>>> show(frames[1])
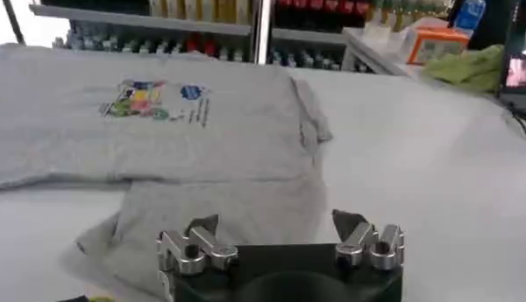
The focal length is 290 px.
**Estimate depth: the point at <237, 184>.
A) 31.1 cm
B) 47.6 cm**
A) 31.1 cm

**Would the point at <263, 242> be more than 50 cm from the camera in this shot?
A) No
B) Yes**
A) No

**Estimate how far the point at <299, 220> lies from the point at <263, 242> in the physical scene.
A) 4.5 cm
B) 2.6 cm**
A) 4.5 cm

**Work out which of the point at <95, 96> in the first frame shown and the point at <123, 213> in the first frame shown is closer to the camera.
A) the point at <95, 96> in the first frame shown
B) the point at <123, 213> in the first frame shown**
B) the point at <123, 213> in the first frame shown

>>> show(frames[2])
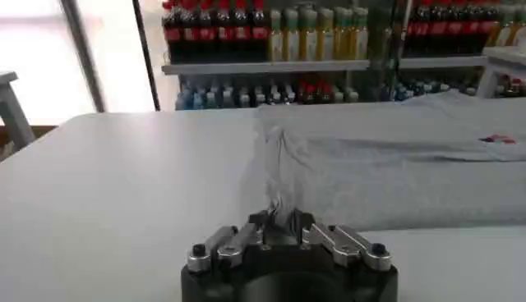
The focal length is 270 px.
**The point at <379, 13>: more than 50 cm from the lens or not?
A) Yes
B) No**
A) Yes

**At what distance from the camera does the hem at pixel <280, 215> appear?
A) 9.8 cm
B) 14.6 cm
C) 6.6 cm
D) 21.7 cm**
D) 21.7 cm

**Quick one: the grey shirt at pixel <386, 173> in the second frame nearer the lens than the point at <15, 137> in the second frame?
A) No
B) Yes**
B) Yes

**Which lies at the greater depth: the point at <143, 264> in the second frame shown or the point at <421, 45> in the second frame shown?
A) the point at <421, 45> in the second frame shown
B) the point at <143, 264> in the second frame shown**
A) the point at <421, 45> in the second frame shown

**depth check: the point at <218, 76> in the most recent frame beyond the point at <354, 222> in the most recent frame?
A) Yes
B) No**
A) Yes

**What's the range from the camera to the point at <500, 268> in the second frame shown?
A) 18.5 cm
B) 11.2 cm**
A) 18.5 cm

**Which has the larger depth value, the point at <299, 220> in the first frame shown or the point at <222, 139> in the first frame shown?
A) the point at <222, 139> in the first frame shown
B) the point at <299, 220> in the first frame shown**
A) the point at <222, 139> in the first frame shown

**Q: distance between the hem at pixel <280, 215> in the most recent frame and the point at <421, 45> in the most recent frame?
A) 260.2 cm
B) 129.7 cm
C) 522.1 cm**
B) 129.7 cm

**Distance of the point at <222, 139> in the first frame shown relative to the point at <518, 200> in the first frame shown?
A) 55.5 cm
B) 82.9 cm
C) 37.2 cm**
C) 37.2 cm

